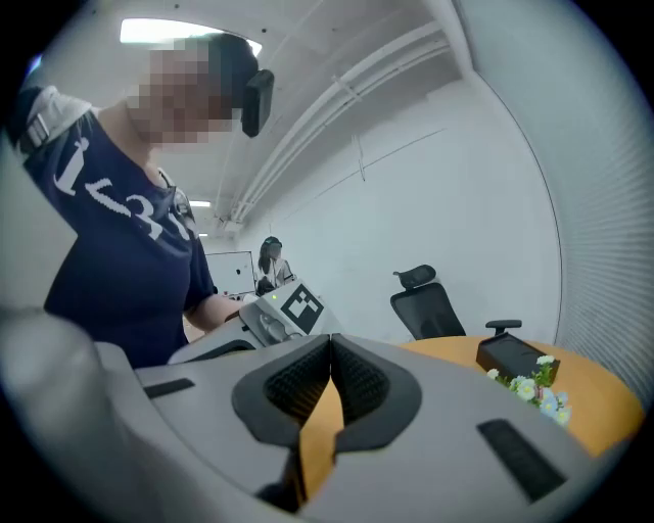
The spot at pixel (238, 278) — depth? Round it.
10 ft.
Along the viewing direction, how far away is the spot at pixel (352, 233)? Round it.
6 ft.
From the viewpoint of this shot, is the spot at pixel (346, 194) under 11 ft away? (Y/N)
Y.
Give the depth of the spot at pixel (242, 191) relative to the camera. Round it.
11 ft.
